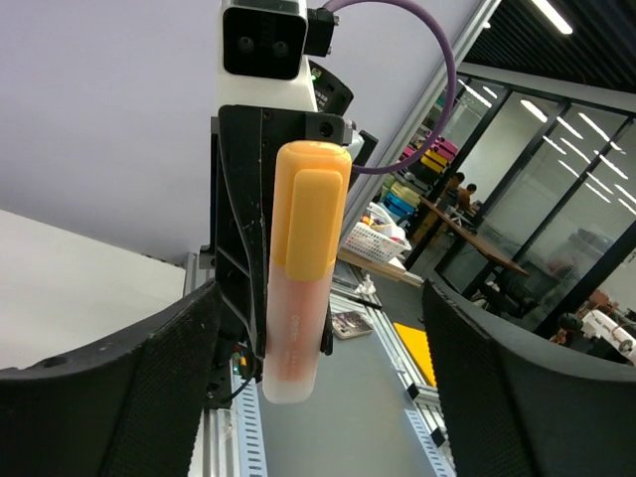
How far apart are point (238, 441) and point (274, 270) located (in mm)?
489

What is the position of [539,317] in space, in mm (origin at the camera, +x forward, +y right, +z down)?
(4201, 2336, 842)

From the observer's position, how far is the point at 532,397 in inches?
2.76

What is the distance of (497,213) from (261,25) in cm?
539.0

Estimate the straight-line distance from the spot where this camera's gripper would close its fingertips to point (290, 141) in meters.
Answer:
0.10

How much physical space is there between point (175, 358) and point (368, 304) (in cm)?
107.2

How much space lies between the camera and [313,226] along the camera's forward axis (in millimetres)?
126

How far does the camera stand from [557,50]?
4193 millimetres

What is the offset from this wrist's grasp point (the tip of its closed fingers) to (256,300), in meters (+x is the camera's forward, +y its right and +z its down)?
(0.028, -0.029, 0.009)

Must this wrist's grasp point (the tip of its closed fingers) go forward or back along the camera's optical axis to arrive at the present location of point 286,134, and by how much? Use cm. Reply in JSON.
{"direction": "forward", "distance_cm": 6.0}

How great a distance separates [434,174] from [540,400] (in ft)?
18.70

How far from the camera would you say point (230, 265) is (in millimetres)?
222

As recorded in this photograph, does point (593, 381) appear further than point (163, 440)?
No

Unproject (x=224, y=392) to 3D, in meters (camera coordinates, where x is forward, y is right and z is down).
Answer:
(0.579, -0.149, 0.227)

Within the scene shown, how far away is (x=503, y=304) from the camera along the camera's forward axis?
3.89m

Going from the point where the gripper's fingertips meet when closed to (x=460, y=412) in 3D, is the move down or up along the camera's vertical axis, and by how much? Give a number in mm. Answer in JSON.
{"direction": "down", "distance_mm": 29}

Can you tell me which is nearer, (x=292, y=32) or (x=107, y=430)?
(x=107, y=430)

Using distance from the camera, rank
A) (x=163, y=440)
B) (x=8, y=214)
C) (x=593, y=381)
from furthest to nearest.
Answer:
1. (x=8, y=214)
2. (x=163, y=440)
3. (x=593, y=381)

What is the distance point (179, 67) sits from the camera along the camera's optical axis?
69.6 centimetres

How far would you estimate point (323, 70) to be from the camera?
282 mm

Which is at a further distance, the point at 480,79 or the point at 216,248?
the point at 480,79

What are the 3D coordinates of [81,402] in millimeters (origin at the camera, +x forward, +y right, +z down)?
(64, -40, 27)

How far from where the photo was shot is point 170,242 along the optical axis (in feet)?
2.82

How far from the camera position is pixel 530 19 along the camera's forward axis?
393.8 cm

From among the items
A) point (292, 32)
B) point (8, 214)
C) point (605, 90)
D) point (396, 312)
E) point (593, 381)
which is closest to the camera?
point (593, 381)

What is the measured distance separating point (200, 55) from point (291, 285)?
2.258 feet

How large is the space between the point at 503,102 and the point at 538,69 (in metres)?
0.56
